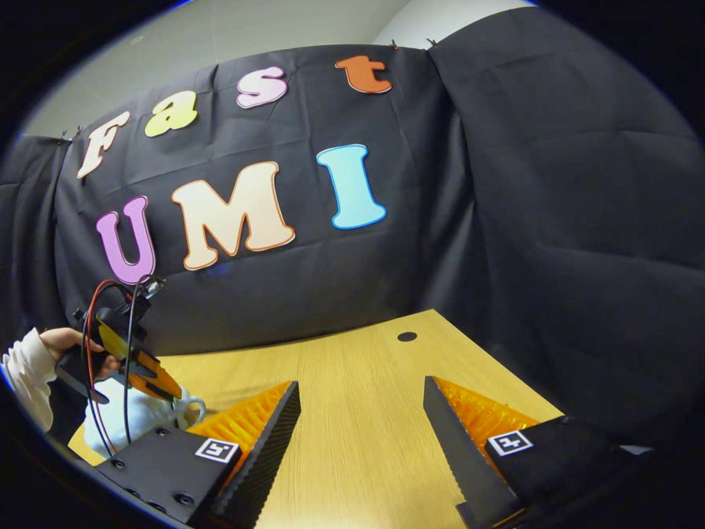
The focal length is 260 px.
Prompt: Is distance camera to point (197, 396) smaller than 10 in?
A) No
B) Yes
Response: A) No

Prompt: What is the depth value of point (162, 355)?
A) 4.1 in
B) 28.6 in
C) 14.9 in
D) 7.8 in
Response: B) 28.6 in

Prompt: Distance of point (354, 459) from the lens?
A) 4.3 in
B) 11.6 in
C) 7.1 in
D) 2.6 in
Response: B) 11.6 in

